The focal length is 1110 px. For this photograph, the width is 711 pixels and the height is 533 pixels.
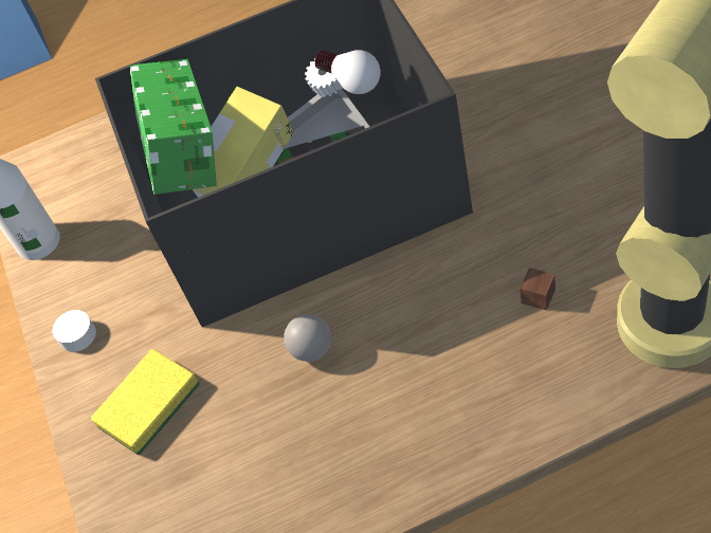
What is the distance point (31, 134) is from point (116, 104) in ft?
4.244

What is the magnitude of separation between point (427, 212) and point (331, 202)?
145mm

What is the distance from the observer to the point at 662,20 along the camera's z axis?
3.078 ft

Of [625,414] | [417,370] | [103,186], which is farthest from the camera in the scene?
[103,186]

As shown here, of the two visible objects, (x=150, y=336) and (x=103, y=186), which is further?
(x=103, y=186)

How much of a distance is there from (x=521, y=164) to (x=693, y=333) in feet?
1.158

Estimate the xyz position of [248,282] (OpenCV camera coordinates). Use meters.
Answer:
(-0.134, 0.020, 1.379)

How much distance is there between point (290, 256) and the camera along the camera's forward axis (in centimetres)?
137.1

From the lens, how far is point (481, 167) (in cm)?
148.4

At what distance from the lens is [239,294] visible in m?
1.389

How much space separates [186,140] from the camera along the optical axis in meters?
1.242

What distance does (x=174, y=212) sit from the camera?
1.240m

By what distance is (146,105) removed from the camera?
129.6 centimetres

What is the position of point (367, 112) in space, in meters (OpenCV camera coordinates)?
(0.017, -0.219, 1.576)

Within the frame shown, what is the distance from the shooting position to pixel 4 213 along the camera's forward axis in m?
1.444

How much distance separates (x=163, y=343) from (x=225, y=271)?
0.139 m
